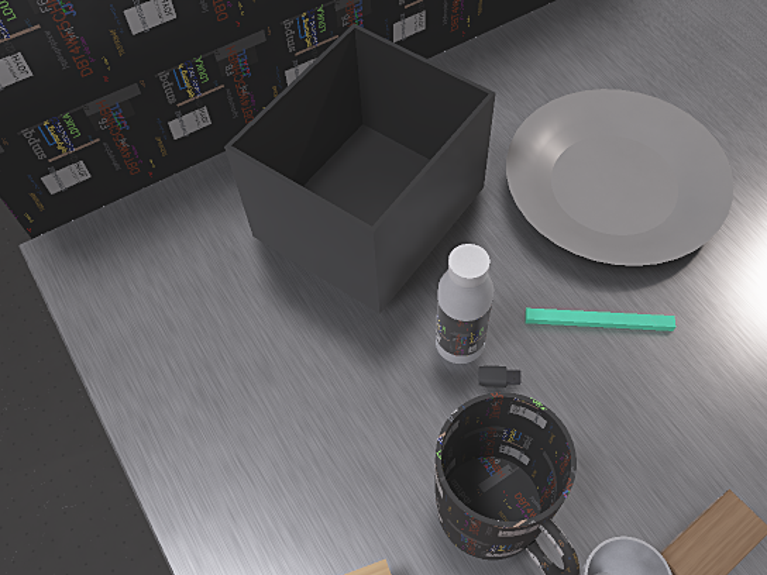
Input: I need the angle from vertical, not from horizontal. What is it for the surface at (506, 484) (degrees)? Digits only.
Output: 90
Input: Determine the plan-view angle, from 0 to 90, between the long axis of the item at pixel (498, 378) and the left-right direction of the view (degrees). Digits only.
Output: 4
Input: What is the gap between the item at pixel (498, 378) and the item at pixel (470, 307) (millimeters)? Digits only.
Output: 10
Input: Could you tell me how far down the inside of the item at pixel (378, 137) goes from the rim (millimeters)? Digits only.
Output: 120
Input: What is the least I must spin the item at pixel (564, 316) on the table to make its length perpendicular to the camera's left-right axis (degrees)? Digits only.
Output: 82
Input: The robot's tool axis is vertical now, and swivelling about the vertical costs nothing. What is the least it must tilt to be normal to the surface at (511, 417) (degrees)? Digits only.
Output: 89
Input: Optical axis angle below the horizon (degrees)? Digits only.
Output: 58
